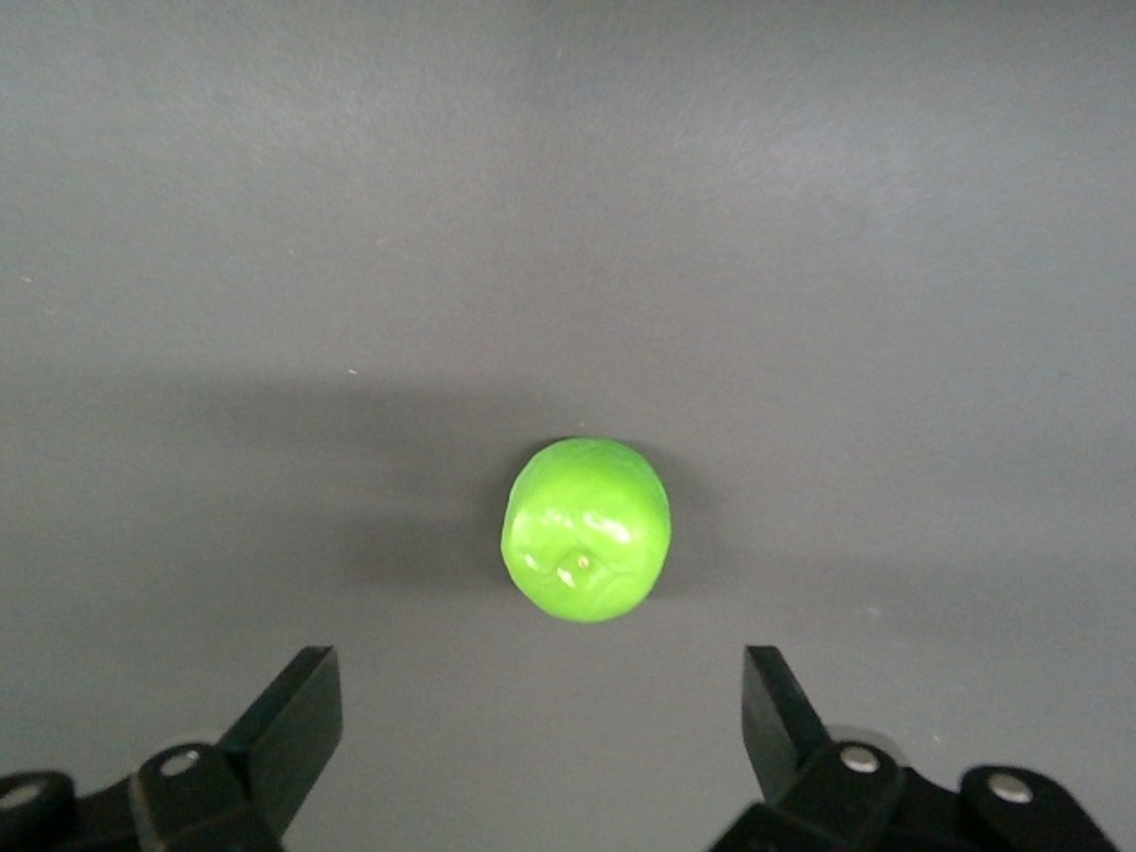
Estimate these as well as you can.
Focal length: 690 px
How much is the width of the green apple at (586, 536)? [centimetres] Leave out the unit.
7.1
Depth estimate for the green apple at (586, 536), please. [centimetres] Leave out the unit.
27.9
